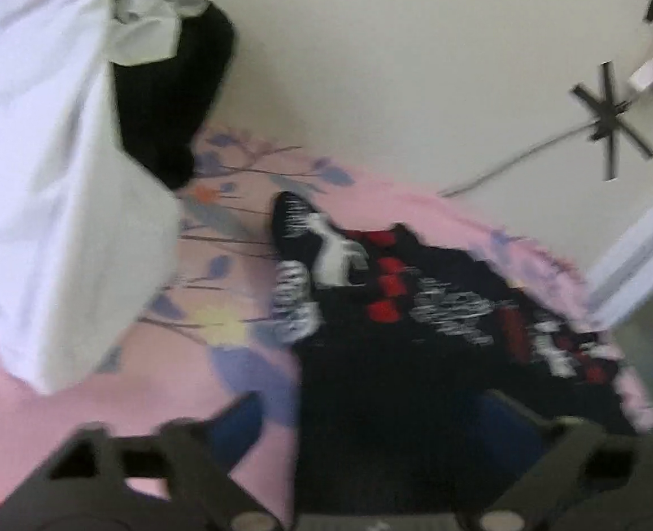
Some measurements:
**Question:** Distance of point [292, 168] from the lens? (in cm) Leave out the unit.
**Answer:** 44.4

**Question:** How far does point [164, 411] lie from the point of view of this shot? (in cm) Leave out the unit.
**Answer:** 18.5

**Question:** How much farther off is point [474, 208] than point [401, 254]? (in cm) Leave out the unit.
**Answer:** 16.8

**Question:** i need the depth for point [269, 98]
(in cm) Leave out the unit.
**Answer:** 40.8

